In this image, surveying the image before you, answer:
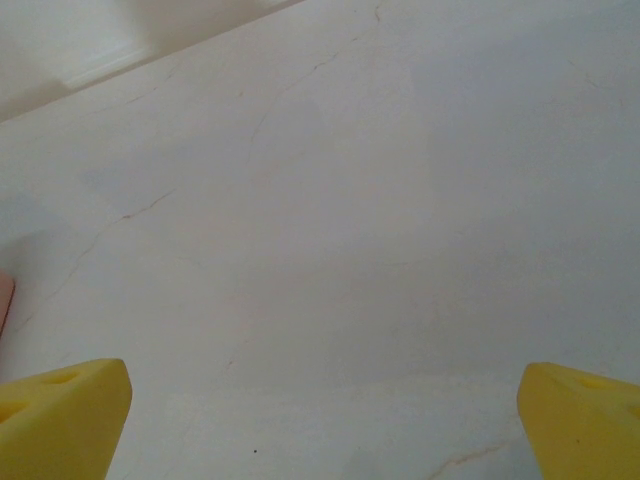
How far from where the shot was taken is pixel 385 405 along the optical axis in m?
0.16

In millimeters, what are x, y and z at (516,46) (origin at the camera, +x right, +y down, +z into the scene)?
(123, -120, 241)

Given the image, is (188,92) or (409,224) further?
(188,92)

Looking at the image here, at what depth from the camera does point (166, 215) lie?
11.04 inches

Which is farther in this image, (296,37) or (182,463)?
(296,37)

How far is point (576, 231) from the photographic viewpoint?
16.9cm

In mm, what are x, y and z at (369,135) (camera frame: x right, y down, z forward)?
(32, -66, 247)

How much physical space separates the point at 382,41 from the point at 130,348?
27.4 cm

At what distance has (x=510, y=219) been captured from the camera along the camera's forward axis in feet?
0.60

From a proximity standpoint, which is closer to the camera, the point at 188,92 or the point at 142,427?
the point at 142,427

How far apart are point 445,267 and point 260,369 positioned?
0.330 ft

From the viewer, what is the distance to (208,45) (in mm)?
404

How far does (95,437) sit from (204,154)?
0.25 meters

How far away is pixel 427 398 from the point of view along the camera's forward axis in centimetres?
15.6

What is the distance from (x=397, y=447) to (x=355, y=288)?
72 mm

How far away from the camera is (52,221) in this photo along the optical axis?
0.34 metres

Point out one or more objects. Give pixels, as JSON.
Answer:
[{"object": "pink tray", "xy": [4, 301]}]

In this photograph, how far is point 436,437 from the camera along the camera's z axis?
0.486ft
